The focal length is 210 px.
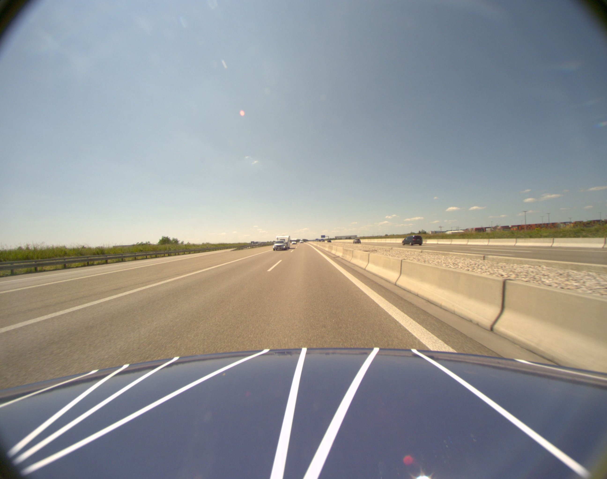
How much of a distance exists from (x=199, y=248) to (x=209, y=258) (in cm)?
3056

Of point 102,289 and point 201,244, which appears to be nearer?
point 102,289

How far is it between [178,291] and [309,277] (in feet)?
16.4

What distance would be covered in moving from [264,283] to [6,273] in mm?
18949

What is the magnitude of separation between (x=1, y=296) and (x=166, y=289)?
18.1 ft

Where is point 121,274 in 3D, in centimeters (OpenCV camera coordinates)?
(-1030, 183, 1199)

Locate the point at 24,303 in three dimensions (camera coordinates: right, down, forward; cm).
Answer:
(-846, 185, 642)

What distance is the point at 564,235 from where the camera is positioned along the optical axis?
2201 centimetres

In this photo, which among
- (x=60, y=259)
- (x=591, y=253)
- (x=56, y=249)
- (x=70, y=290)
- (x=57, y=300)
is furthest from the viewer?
(x=56, y=249)

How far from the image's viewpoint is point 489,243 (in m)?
27.6

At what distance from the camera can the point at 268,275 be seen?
33.9ft

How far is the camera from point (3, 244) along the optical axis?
1651cm

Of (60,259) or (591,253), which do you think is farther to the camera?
(60,259)

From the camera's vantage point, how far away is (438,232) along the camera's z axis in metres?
44.6

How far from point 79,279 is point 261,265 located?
30.1 ft

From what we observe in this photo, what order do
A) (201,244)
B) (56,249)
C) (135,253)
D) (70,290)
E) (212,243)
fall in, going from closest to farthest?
(70,290), (56,249), (135,253), (201,244), (212,243)

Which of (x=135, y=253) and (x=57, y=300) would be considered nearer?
(x=57, y=300)

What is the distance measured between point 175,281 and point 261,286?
4.18 meters

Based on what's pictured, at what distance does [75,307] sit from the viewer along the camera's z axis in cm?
582

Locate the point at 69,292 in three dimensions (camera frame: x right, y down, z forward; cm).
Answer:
(-843, 183, 764)

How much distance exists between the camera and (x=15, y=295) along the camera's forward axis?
7437 millimetres

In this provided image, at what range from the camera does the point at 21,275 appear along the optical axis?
1440 cm

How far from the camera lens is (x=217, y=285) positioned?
8247 millimetres
